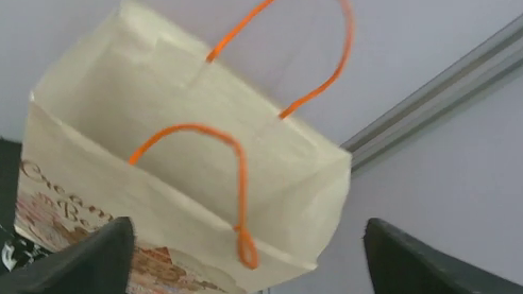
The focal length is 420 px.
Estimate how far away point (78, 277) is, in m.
0.10
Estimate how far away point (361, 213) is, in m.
0.47
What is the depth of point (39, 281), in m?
0.09
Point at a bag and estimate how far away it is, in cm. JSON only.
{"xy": [175, 202], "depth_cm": 25.5}
